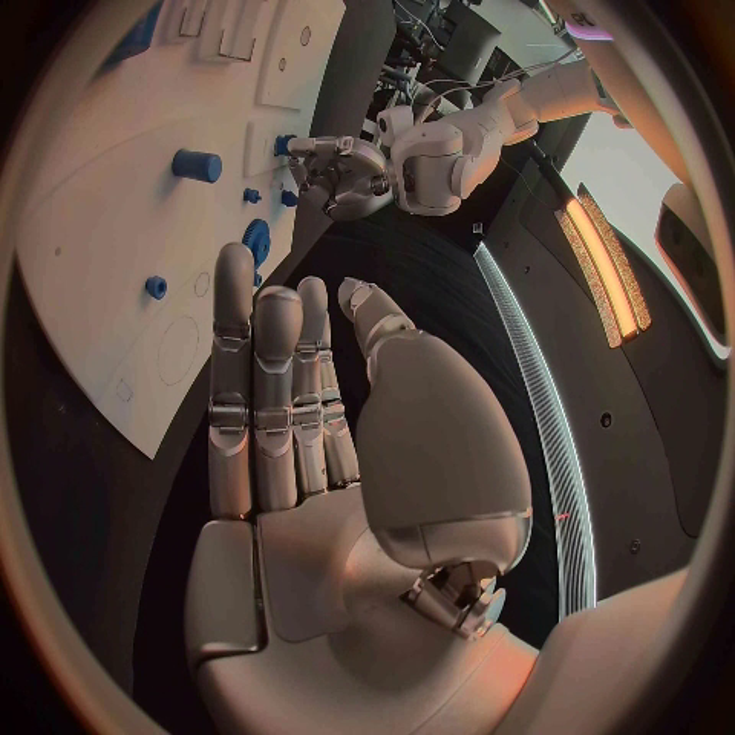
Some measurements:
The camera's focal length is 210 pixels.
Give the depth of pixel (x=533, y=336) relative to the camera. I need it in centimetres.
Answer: 126.6 cm
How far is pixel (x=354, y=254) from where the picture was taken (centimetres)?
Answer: 136.7 cm
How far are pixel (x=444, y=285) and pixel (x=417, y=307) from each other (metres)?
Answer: 0.513 m
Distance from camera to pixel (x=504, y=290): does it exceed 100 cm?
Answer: yes
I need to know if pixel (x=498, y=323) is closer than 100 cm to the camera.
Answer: no
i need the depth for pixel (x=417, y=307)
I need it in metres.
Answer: 1.300 m
